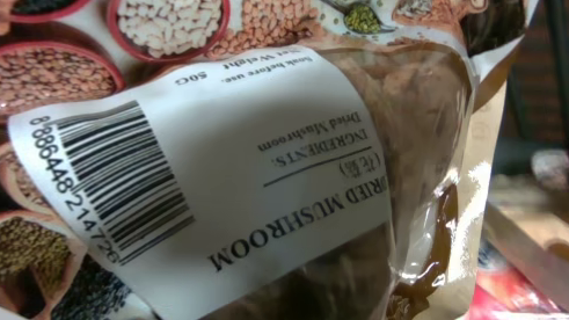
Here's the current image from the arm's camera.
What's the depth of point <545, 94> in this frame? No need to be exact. 26 centimetres.
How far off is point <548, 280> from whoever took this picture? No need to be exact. 19 centimetres.
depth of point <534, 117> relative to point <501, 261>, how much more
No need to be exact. 5 centimetres.
